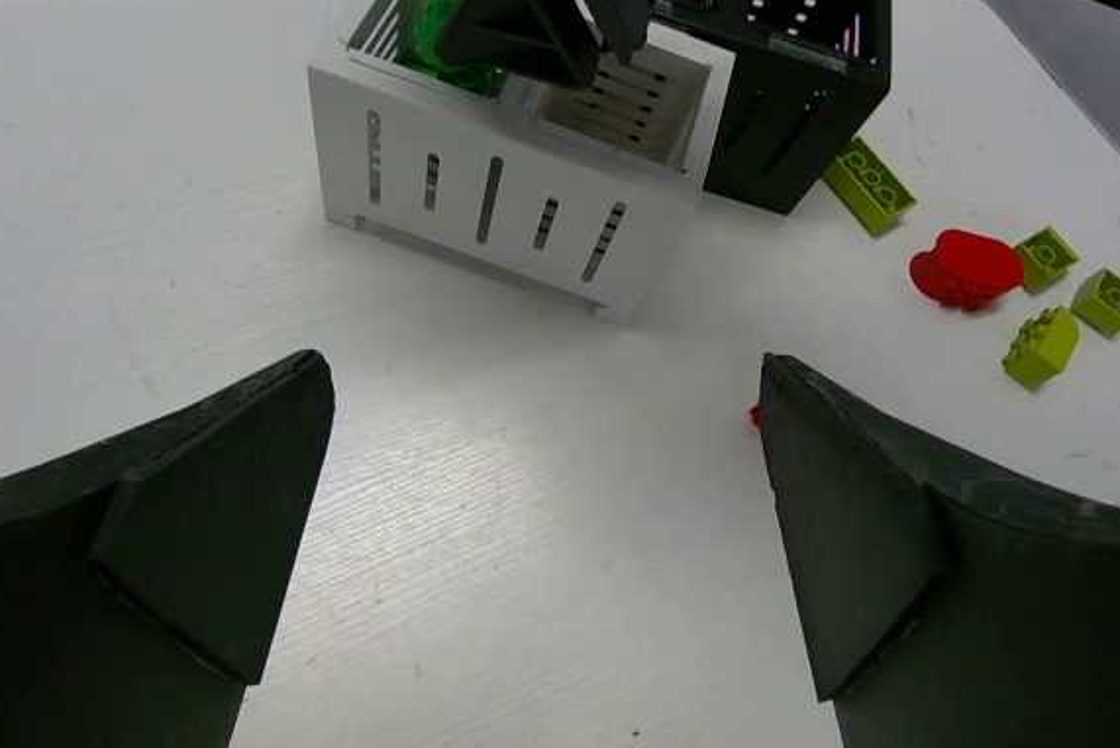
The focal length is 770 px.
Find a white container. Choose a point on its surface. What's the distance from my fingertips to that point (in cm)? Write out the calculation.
Where the fingertips would meet: at (542, 371), depth ~ 14.9 cm
White container: at (560, 187), depth ~ 36.9 cm
Forward = object depth - fingertip depth = 36.9 - 14.9 = 22.0 cm
Right of the fingertips ~ 0.1 cm
Down from the fingertips ~ -6.3 cm
Straight-line distance = sqrt(forward**2 + right**2 + down**2) = sqrt(22.0**2 + 0.1**2 + (-6.3)**2) = 22.9 cm
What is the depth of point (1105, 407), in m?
0.505
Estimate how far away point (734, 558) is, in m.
0.411
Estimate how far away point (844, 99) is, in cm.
42.7
